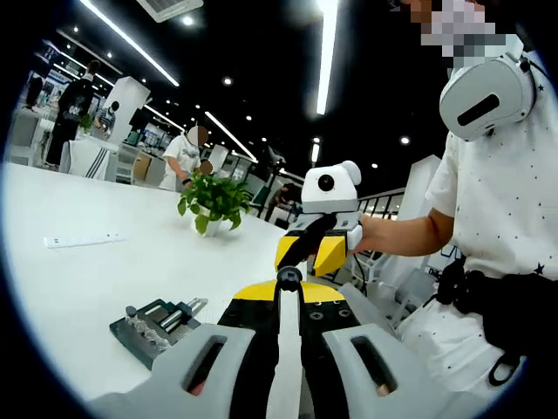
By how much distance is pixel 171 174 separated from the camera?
4.601 feet

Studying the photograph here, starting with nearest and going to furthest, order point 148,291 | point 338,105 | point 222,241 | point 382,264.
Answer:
point 148,291, point 222,241, point 382,264, point 338,105

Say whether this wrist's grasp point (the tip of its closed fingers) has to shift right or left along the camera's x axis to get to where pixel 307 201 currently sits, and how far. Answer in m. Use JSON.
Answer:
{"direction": "right", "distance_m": 0.025}

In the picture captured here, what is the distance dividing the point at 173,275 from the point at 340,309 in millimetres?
472

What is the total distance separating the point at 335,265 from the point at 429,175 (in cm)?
281.4

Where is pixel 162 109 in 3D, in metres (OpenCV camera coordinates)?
(-4.239, -3.207, 4.666)

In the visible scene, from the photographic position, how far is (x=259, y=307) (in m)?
0.08

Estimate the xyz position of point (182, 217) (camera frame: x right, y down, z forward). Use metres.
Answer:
(-0.545, 0.074, 0.860)

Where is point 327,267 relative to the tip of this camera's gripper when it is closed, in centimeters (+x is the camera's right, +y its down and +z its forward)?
(2.9, -0.7, 2.6)

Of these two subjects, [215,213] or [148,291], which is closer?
[148,291]

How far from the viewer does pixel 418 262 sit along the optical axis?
175.7 centimetres

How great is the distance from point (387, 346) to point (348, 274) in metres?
3.21

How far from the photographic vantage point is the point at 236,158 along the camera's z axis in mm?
5495

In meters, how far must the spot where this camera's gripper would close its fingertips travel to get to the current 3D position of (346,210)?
0.15

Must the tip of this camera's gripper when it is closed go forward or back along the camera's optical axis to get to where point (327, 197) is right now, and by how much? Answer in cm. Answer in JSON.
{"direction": "forward", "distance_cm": 12.7}

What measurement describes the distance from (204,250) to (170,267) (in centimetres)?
22.7

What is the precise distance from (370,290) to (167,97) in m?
7.02

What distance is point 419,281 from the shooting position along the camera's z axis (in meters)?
1.46

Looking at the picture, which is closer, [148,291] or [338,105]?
[148,291]

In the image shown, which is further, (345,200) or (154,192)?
(154,192)

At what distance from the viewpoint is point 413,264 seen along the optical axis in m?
1.80

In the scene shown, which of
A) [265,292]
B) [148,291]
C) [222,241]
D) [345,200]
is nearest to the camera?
[265,292]

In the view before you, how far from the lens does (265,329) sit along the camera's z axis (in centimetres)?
6.1

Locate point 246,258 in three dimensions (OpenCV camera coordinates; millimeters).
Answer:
(-173, 236, 754)

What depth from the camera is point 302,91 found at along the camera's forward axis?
2.82 m

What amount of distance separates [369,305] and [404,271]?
6.883 ft

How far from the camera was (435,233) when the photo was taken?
0.29 m
